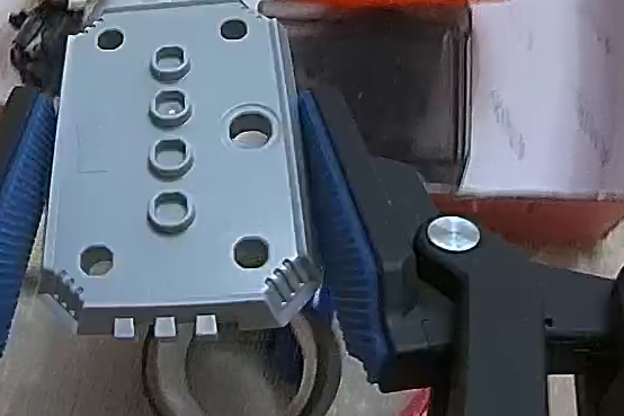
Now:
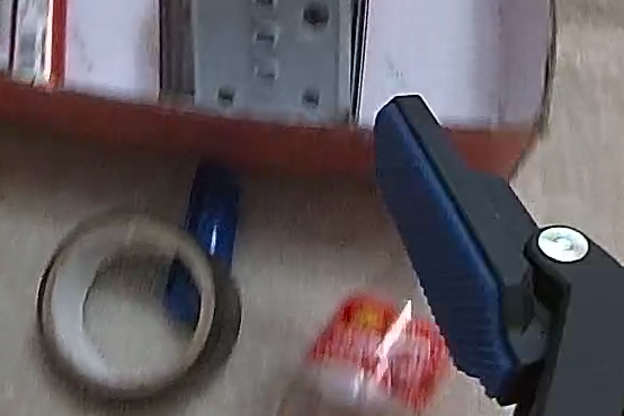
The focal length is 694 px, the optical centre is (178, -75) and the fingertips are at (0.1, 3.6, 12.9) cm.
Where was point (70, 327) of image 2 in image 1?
[172, 378]
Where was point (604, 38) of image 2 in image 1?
out of view
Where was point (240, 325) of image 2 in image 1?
[340, 380]
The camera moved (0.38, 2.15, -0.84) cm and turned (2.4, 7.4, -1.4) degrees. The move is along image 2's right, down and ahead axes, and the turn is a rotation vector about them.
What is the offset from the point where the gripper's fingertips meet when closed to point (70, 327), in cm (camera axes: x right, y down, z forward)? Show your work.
In image 1: (172, 378)
Lens distortion: too large to triangulate
Estimated depth ≈ 15.3 cm
Right of the camera ≈ -2.7 cm
Down from the camera ≈ 10.2 cm
From the fingertips = (right, down, depth) - fingertips = (-2.7, 10.2, 15.3) - (0.1, 3.6, 12.9) = (-2.8, 6.6, 2.4) cm
Between the fingers? no
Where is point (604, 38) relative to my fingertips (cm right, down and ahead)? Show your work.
In image 1: out of view, so can't triangulate
Estimated depth ≈ 20.8 cm
Right of the camera ≈ 14.9 cm
Down from the camera ≈ 4.0 cm
From the fingertips = (right, down, depth) - fingertips = (14.9, 4.0, 20.8) - (0.1, 3.6, 12.9) = (14.8, 0.4, 7.9) cm
Between the fingers? no
